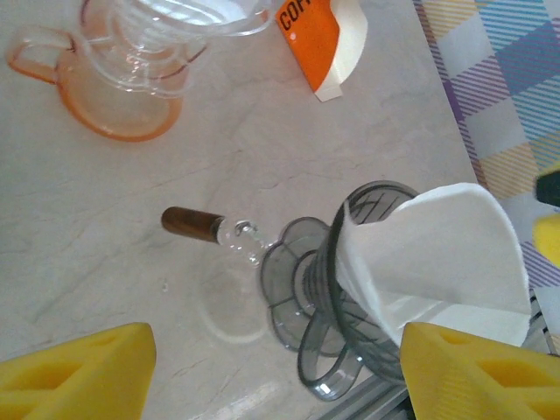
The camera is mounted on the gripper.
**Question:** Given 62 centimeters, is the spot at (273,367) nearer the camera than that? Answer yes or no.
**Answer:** yes

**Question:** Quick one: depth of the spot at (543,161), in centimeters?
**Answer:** The depth is 59.9 centimeters.

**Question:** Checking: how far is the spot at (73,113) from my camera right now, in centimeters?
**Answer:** Estimated at 28.3 centimeters.

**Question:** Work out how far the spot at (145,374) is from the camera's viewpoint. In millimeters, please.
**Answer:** It's 88 millimeters away.

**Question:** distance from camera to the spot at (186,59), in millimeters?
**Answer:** It's about 255 millimeters away.

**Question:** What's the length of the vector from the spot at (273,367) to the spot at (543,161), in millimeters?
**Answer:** ~596 millimeters

